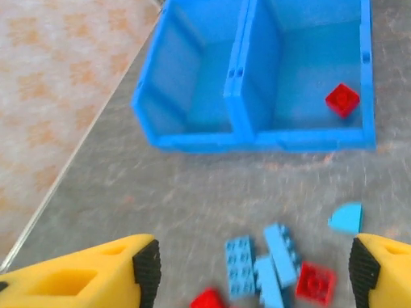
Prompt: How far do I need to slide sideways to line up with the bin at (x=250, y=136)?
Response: left by 4 mm

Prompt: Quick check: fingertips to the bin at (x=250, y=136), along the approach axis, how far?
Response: 279 mm

